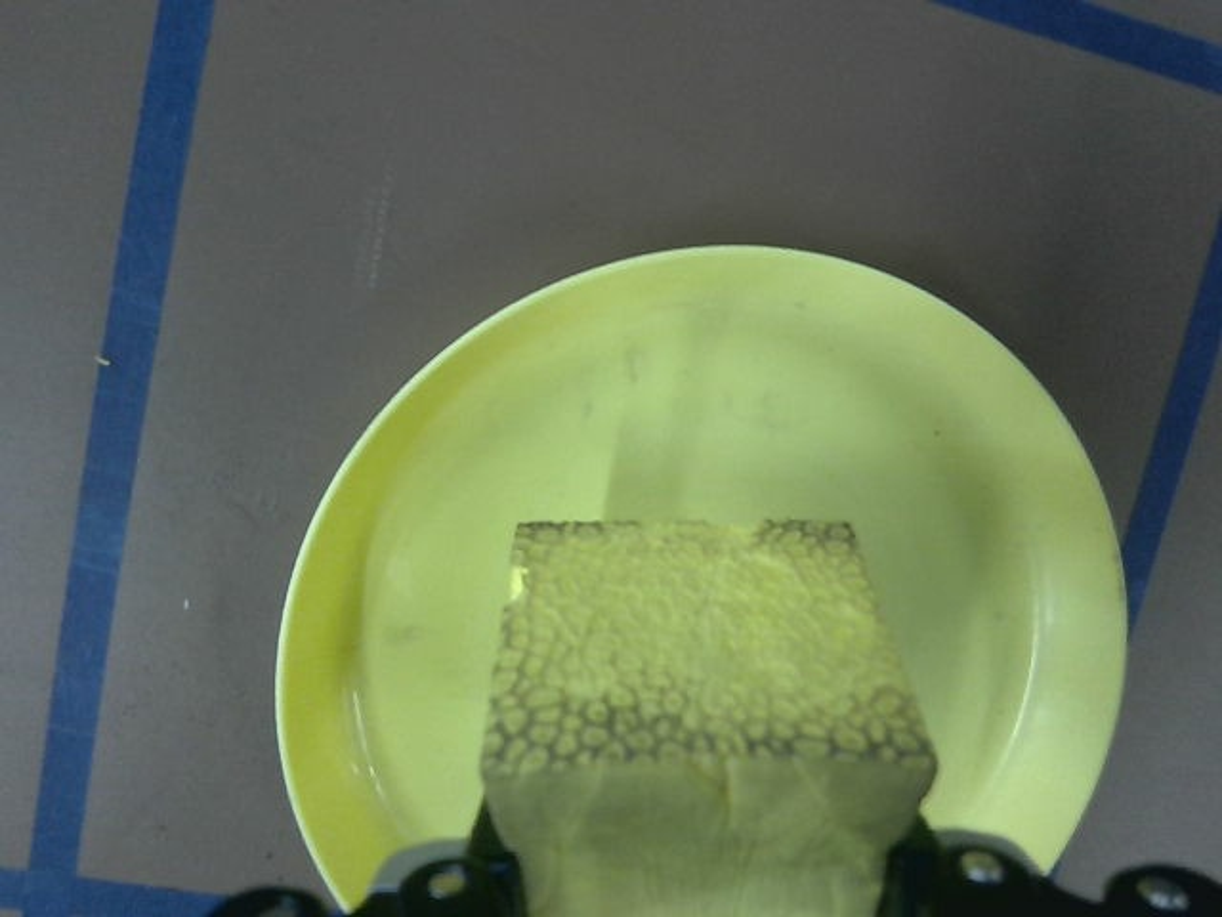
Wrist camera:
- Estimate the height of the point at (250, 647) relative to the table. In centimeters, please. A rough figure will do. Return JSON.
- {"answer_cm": 0}
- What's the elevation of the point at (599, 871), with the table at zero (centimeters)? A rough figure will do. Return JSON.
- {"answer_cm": 8}
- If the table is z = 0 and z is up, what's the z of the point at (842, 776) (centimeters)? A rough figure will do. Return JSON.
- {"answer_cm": 9}
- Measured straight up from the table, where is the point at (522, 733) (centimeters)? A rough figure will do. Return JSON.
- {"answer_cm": 8}
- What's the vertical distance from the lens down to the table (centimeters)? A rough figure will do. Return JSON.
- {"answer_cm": 19}
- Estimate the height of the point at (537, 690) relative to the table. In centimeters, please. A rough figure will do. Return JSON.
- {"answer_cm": 8}
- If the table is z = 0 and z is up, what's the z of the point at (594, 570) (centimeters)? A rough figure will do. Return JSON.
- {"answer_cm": 6}
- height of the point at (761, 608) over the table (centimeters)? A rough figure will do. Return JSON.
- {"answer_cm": 7}
